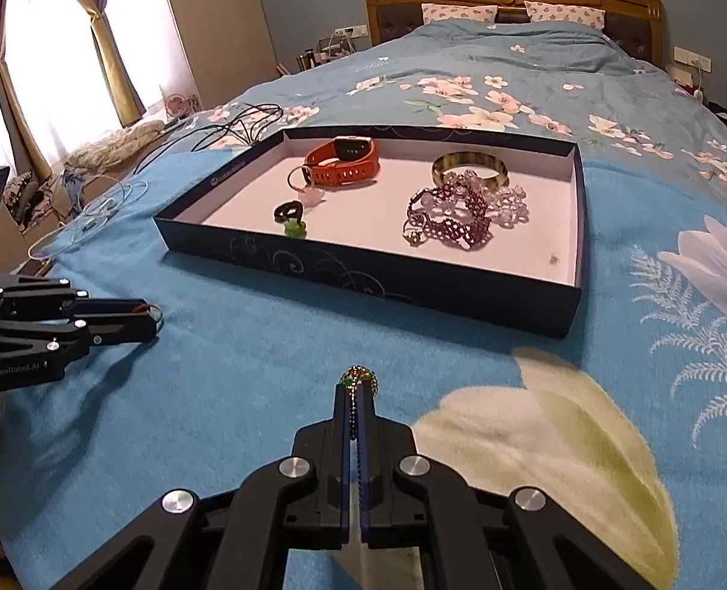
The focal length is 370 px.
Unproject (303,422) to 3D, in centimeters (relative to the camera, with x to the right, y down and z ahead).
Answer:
(-2.5, 5.4, 15.0)

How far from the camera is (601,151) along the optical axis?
1.506ft

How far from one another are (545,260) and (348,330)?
0.120 metres

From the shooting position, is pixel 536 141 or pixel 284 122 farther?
pixel 284 122

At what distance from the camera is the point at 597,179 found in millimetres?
251

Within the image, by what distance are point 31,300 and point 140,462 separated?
13.7 cm

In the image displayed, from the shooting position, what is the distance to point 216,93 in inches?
86.49

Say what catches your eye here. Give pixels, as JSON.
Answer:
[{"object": "chain", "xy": [361, 376]}]

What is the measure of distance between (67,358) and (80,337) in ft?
0.056

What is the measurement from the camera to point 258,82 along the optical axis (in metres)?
2.474

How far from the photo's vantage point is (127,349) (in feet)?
0.651

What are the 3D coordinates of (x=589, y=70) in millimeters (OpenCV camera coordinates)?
(934, -924, 1108)

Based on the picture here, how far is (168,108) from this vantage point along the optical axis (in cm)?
215.8

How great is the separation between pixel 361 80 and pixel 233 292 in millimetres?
932

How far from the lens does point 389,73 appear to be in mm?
858

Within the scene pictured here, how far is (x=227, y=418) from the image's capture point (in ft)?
0.510

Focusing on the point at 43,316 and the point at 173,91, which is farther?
the point at 173,91

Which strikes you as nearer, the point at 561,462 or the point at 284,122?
the point at 561,462
